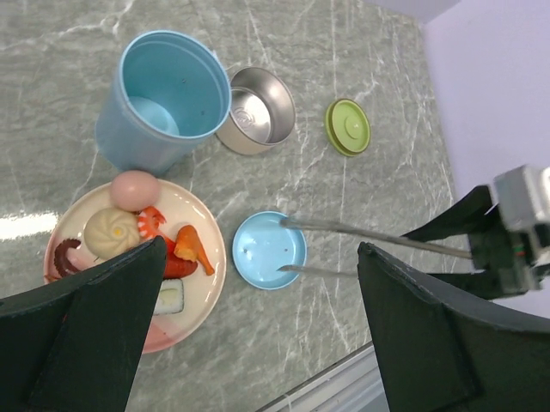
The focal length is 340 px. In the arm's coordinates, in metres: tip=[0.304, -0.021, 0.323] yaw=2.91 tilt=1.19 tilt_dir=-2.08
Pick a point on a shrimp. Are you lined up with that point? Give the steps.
Shrimp: pixel (149, 219)
Where the gripper would land if it went straight down: (125, 268)
Gap right in the picture ≈ 0.016 m
Gap up in the picture ≈ 0.057 m
Picture right, in the arm's axes = (cos(yaw), sin(yaw)) = (cos(2.91), sin(2.91)) = (-0.973, 0.230)
Picture up, in the arm's axes = (-sin(yaw), cos(yaw)) = (-0.230, -0.973)
Move = gap right × picture right + gap up × picture up = 0.016 × (-0.973, 0.230) + 0.057 × (-0.230, -0.973) = (-0.029, -0.052) m
Goal = tip + move = (0.304, -0.021) + (-0.029, -0.052) = (0.275, -0.073) m
Distance to move = √((-0.029)² + (-0.052)²) = 0.060 m
Lined up (within 0.02 m)? 0.060 ≥ 0.02, so no
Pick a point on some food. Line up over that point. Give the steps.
Food: pixel (112, 233)
Where the gripper would land if it went straight down: (125, 268)
Gap right in the picture ≈ -0.025 m
Gap up in the picture ≈ 0.035 m
Picture right, in the arm's axes = (cos(yaw), sin(yaw)) = (cos(2.91), sin(2.91)) = (-0.973, 0.230)
Picture up, in the arm's axes = (-sin(yaw), cos(yaw)) = (-0.230, -0.973)
Move = gap right × picture right + gap up × picture up = -0.025 × (-0.973, 0.230) + 0.035 × (-0.230, -0.973) = (0.016, -0.040) m
Goal = tip + move = (0.304, -0.021) + (0.016, -0.040) = (0.320, -0.061) m
Distance to move = √(0.016² + (-0.040)²) = 0.043 m
Lined up to begin with (within 0.02 m)? 0.043 ≥ 0.02, so no
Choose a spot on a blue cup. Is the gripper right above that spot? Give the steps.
Blue cup: pixel (168, 100)
Where the gripper would land if it went straight down: (125, 268)
Gap right in the picture ≈ 0.025 m
Gap up in the picture ≈ 0.213 m
Picture right, in the arm's axes = (cos(yaw), sin(yaw)) = (cos(2.91), sin(2.91)) = (-0.973, 0.230)
Picture up, in the arm's axes = (-sin(yaw), cos(yaw)) = (-0.230, -0.973)
Move = gap right × picture right + gap up × picture up = 0.025 × (-0.973, 0.230) + 0.213 × (-0.230, -0.973) = (-0.073, -0.201) m
Goal = tip + move = (0.304, -0.021) + (-0.073, -0.201) = (0.231, -0.222) m
Distance to move = √((-0.073)² + (-0.201)²) = 0.214 m
Lined up (within 0.02 m)? 0.214 ≥ 0.02, so no
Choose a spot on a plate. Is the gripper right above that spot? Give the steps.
Plate: pixel (266, 246)
Where the gripper would land if it went straight down: (125, 268)
Gap right in the picture ≈ 0.195 m
Gap up in the picture ≈ 0.039 m
Picture right, in the arm's axes = (cos(yaw), sin(yaw)) = (cos(2.91), sin(2.91)) = (-0.973, 0.230)
Picture up, in the arm's axes = (-sin(yaw), cos(yaw)) = (-0.230, -0.973)
Move = gap right × picture right + gap up × picture up = 0.195 × (-0.973, 0.230) + 0.039 × (-0.230, -0.973) = (-0.199, 0.007) m
Goal = tip + move = (0.304, -0.021) + (-0.199, 0.007) = (0.105, -0.014) m
Distance to move = √((-0.199)² + 0.007²) = 0.199 m
Lined up (within 0.02 m)? 0.199 ≥ 0.02, so no
